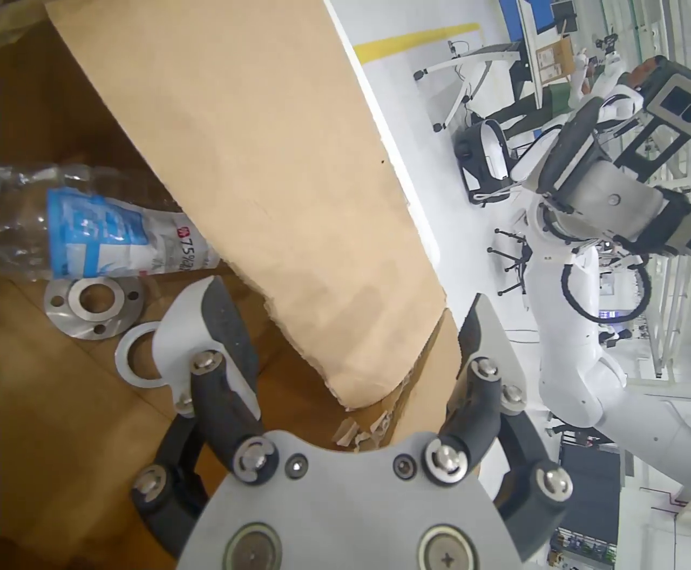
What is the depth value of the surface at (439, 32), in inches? 90.2 in
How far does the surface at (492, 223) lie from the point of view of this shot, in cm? 295.4 cm
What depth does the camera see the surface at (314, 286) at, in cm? 13.1 cm
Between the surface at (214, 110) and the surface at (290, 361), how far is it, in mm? 195 mm
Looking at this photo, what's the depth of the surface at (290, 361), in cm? 23.5 cm
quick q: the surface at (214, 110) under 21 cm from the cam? yes
